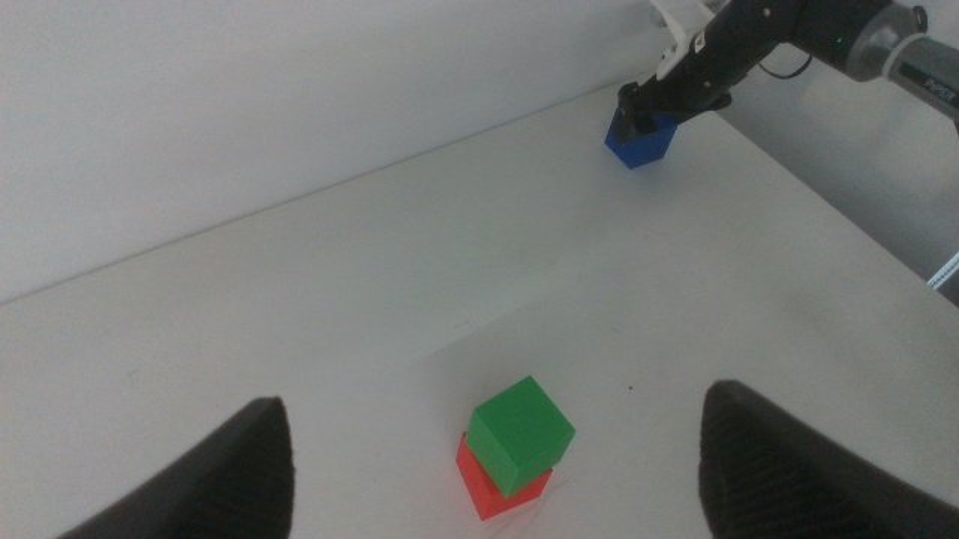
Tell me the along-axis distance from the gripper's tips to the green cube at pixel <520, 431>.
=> About 26.6 cm.
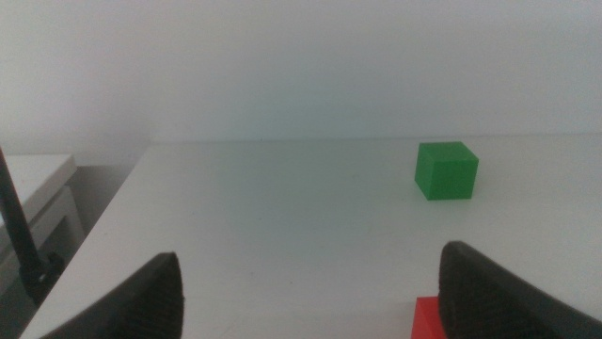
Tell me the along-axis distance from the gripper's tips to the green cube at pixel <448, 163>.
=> About 33.6 cm.
